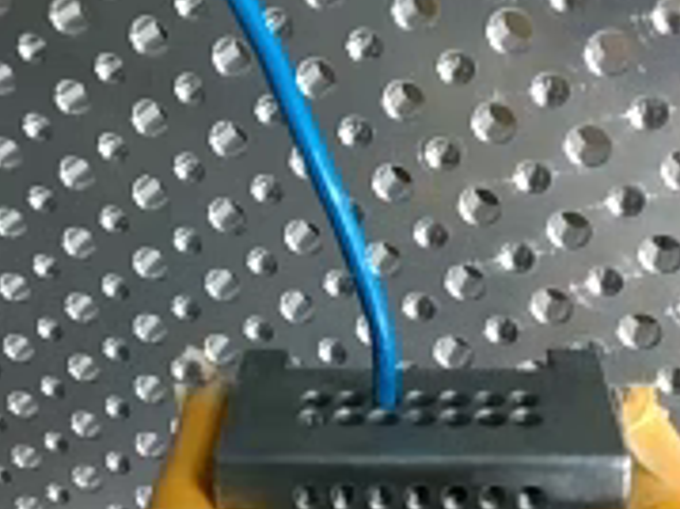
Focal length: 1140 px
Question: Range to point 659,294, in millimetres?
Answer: 242

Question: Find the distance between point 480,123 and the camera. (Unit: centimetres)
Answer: 24.0

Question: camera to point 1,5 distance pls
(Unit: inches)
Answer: 10.6

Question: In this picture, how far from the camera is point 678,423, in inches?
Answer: 10.0

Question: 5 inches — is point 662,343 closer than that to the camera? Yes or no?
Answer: No.

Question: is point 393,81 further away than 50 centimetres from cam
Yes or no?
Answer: No.

